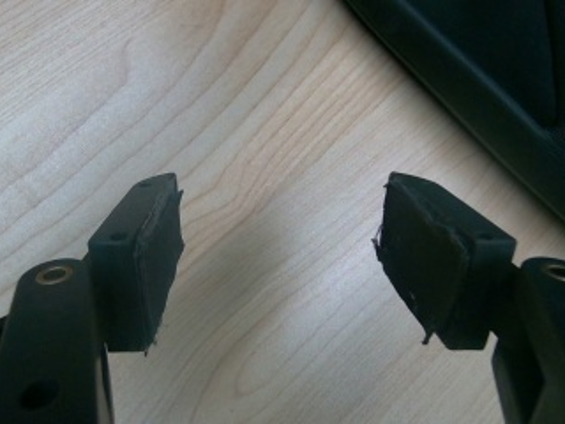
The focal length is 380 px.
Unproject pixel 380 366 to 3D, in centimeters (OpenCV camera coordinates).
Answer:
(3.8, 6.1, 15.3)

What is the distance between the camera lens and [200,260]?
0.143m

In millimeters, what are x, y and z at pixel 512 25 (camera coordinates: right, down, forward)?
(90, -73, 156)

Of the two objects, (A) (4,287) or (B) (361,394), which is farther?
(B) (361,394)

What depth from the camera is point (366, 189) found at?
16.1 cm

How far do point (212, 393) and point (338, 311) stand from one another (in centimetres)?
5.6

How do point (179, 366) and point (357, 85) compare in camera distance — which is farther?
point (357, 85)

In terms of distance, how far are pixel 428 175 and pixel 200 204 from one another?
9.7cm

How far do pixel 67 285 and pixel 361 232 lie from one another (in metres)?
0.115

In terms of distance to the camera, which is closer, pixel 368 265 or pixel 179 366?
pixel 179 366

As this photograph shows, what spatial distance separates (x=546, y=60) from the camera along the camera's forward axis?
0.156 m

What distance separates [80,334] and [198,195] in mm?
93

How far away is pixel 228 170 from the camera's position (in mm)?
150

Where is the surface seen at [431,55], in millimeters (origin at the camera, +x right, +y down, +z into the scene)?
(59, -62, 156)

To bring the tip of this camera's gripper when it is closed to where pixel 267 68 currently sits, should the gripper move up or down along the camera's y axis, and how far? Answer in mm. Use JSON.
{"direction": "up", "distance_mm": 55}

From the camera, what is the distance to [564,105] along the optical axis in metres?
0.154

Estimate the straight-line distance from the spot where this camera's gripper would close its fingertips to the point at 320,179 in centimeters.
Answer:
5.4

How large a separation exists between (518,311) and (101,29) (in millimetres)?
164

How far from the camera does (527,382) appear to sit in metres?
0.069

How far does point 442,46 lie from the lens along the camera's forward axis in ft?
0.500

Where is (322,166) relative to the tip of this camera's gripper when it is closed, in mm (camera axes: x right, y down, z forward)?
(19, -14, 51)

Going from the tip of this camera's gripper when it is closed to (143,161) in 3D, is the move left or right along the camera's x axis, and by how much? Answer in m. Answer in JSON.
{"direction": "left", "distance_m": 0.050}

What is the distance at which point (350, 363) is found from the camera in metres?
0.150

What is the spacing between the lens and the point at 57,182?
0.446 feet

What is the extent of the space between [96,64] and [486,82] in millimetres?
151
